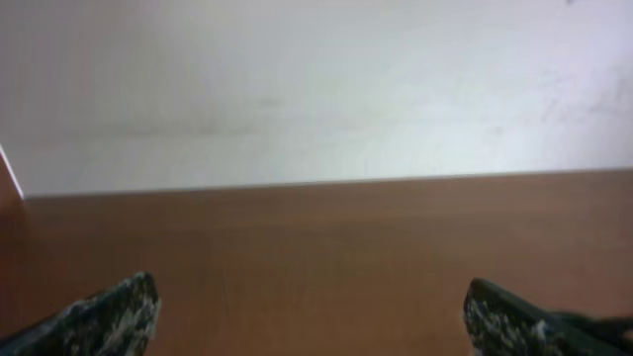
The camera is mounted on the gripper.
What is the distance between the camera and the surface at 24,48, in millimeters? 520
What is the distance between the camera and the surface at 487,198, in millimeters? 591
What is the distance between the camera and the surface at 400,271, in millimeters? 422
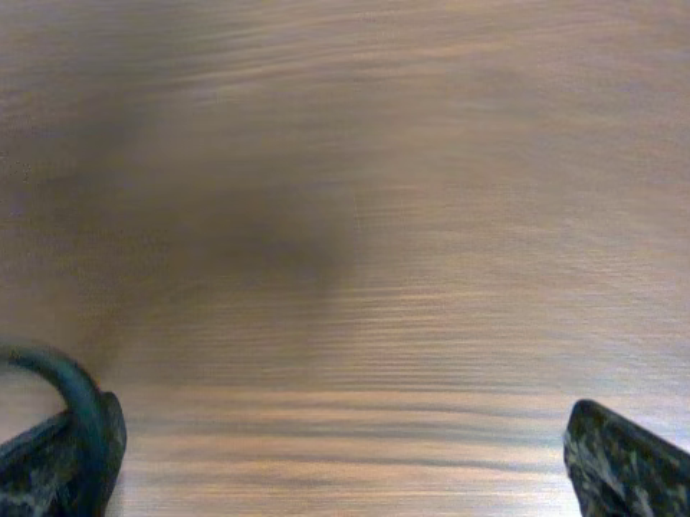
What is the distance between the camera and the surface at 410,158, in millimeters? 206
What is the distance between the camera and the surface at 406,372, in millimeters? 190
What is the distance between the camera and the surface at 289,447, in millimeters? 191
